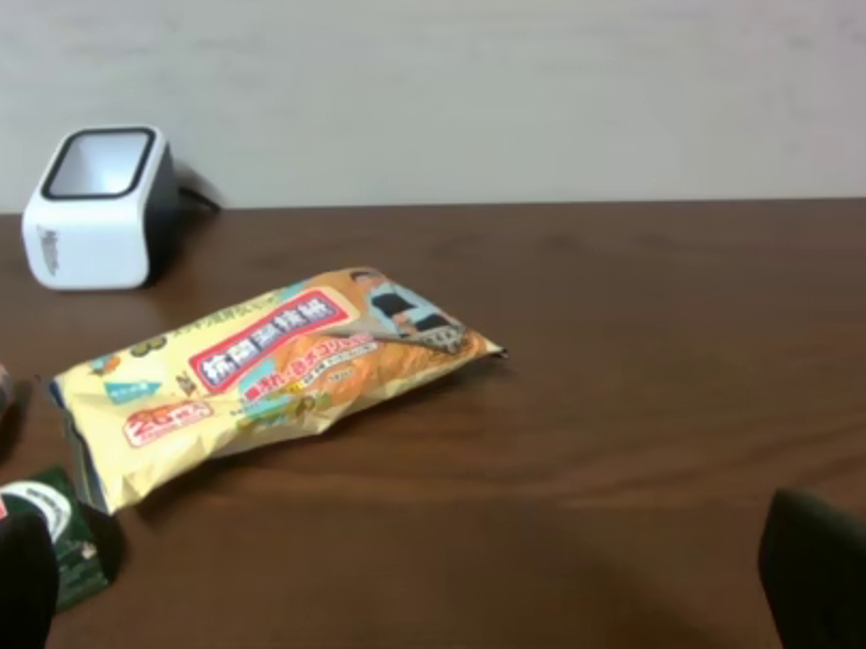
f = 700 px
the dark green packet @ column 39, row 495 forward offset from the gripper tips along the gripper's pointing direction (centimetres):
16.5
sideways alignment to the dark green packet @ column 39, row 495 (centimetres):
left: 15.3
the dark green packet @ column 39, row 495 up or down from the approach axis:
down
